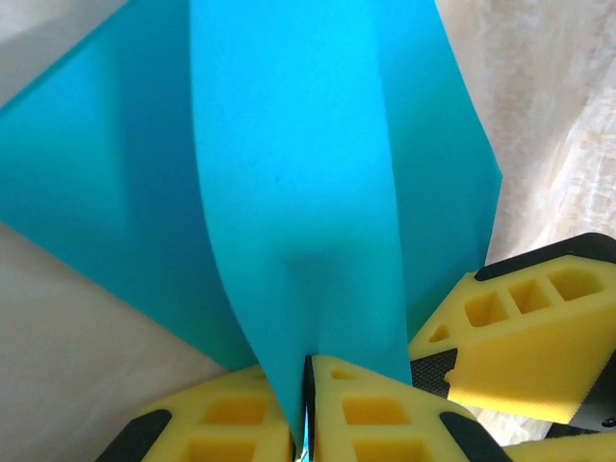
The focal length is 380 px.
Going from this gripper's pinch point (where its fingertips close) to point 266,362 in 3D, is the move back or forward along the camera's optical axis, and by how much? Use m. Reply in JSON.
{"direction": "back", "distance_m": 0.022}

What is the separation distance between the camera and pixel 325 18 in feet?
0.229

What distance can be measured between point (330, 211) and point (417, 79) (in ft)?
0.140

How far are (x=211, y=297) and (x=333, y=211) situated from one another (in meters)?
0.030

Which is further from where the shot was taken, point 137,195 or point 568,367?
point 568,367

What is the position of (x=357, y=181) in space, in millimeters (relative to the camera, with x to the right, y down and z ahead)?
(12, -11, 82)

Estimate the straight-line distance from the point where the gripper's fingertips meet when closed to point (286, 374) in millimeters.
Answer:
17

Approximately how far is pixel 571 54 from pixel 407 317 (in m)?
0.140

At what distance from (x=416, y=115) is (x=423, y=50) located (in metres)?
0.015

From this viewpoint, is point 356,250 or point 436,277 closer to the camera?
point 356,250

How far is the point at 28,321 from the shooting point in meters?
0.055

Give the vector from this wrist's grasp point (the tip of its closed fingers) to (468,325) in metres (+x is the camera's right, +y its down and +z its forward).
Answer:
(0.045, -0.009, 0.010)

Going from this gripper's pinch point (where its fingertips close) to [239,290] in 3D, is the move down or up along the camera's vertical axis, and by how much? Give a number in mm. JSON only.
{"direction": "up", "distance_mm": 24}

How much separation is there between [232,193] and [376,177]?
0.119 feet

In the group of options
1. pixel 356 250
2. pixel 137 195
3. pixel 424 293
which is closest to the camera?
pixel 137 195

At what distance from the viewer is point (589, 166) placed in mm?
218

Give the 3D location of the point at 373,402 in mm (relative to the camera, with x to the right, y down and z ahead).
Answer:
(14, 32, 71)

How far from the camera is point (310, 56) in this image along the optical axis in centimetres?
6.9

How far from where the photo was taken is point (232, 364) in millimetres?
79

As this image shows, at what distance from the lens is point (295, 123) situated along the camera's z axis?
70mm

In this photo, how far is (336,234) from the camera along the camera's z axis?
81 mm

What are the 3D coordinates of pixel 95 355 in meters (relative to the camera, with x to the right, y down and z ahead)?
(-0.034, 0.020, 0.062)

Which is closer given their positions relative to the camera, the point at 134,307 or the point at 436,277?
the point at 134,307

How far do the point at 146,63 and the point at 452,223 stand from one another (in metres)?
0.098

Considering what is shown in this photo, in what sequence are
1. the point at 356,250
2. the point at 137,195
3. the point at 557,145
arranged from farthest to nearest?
the point at 557,145
the point at 356,250
the point at 137,195

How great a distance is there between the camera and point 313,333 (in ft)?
0.276

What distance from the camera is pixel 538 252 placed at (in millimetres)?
111
